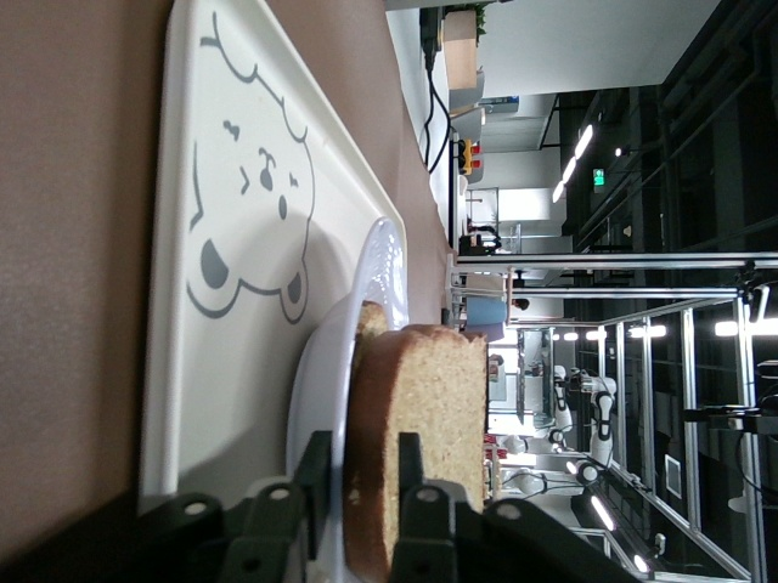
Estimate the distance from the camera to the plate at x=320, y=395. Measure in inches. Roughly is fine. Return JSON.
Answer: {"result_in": 7}
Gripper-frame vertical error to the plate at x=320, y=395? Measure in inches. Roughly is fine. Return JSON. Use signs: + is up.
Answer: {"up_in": 1}
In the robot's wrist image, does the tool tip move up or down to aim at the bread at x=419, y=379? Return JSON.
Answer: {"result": "up"}
